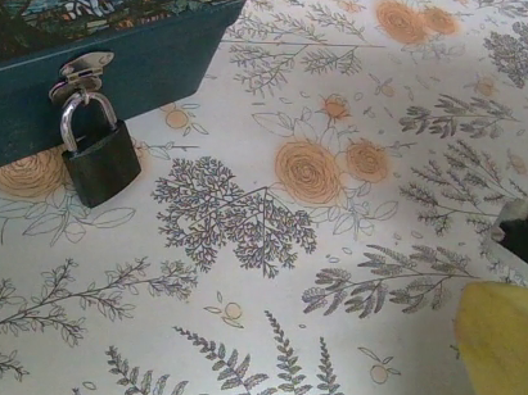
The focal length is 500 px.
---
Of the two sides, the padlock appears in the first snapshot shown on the left.
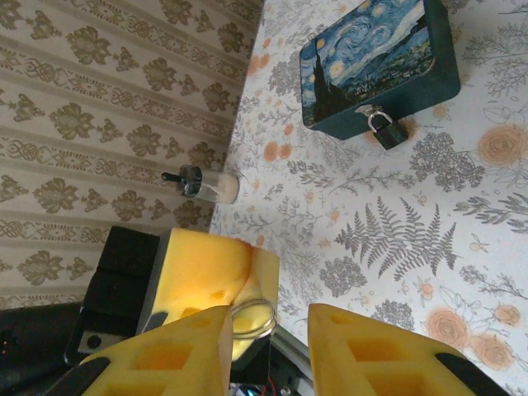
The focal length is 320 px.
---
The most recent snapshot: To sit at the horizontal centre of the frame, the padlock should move left.
